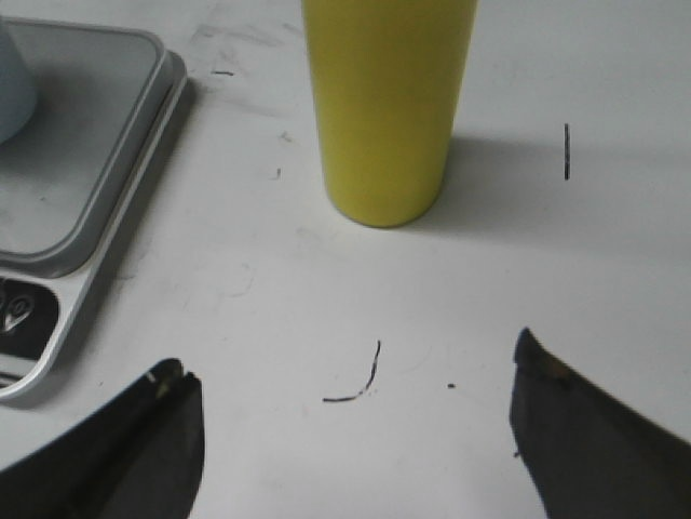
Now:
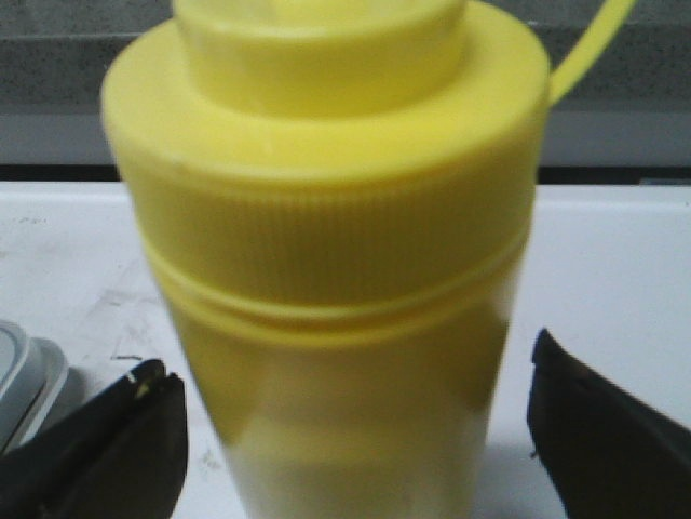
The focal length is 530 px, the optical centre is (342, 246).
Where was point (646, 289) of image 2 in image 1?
[622, 47]
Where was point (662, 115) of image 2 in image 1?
out of view
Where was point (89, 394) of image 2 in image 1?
[200, 94]
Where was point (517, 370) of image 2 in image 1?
[505, 98]
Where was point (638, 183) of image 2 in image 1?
out of view
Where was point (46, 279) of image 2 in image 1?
[153, 13]
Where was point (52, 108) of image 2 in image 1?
out of view
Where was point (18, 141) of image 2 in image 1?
out of view
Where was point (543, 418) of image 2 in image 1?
on the gripper
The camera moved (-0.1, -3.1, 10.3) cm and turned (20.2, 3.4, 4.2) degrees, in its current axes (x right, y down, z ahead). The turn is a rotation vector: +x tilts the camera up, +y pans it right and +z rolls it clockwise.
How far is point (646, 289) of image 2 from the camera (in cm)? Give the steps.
In image 1: (622, 47)
Lens distortion: small
Corrected for the turn = (622, 47) rotated by (-20.2, -3.4, -4.2) degrees = (558, 228)
Shift in x = 558 - 646 = -88 px
Pixels from centre = 558 - 342 = 216 px
Depth = (focal length · move right - pixels from centre · move ahead) / shift = (530 · (-0.1) - 216 · 10.3) / (-88) = (-53 - 2224.8) / (-88) = -2277.8 / (-88) = 25.9 cm
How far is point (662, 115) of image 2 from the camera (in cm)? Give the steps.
In image 1: out of view, so can't triangulate
Estimated depth ≈ 29.8 cm
